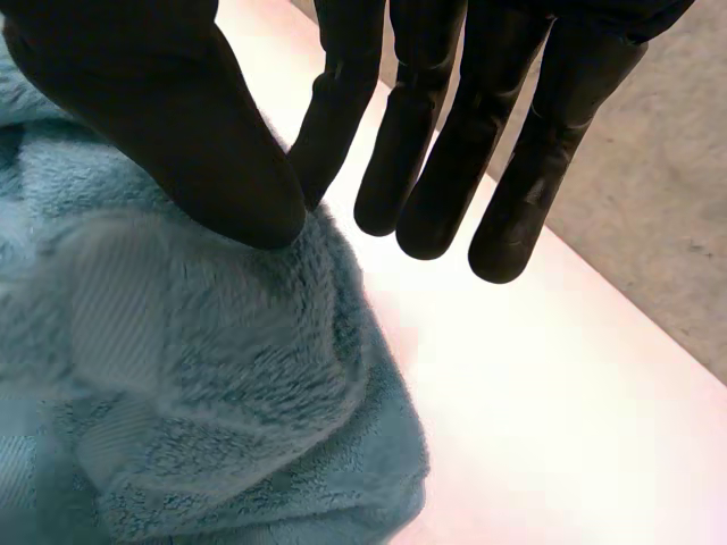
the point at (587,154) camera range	61.3 centimeters
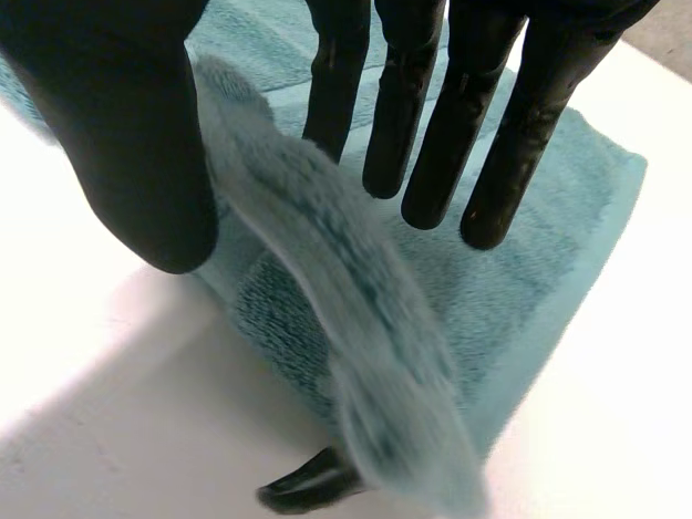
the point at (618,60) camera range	56.1 centimeters
